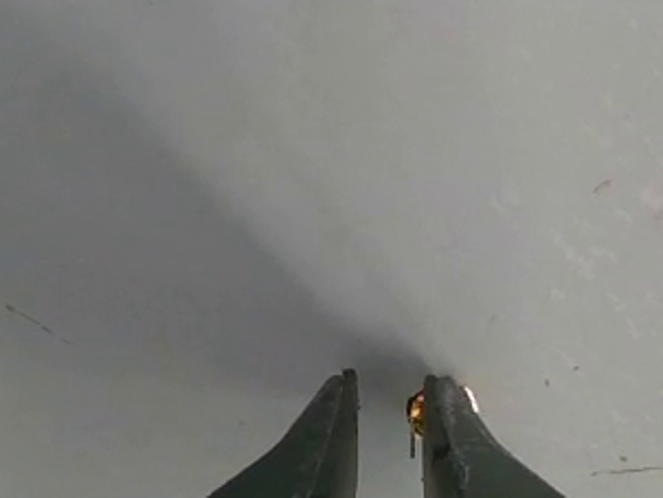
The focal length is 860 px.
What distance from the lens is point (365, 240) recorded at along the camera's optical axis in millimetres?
146

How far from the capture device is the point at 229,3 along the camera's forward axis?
138 millimetres

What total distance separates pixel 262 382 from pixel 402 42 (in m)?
0.06

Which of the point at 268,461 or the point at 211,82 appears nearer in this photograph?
the point at 268,461

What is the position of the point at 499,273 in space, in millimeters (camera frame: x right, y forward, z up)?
(29, 146, -4)

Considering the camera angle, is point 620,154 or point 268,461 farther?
point 620,154

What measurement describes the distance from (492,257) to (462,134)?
22 millimetres

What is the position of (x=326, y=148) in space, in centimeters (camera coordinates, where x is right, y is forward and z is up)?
(-0.1, 14.3, 1.6)

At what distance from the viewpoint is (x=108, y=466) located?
160 millimetres

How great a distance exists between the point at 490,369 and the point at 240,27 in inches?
2.83

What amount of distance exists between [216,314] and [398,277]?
0.107 feet

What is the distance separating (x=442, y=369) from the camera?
15.1 cm

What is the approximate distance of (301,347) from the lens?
15.2cm

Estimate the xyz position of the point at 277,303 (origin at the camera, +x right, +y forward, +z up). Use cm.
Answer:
(-0.9, 15.0, -1.0)

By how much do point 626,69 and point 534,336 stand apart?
48 millimetres

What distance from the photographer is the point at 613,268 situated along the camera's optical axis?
145 mm

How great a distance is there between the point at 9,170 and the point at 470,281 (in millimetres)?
80

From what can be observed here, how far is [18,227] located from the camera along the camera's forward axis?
0.490ft

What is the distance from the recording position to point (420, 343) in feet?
0.49

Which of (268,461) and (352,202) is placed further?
(352,202)

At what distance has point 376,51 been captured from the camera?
5.44 inches
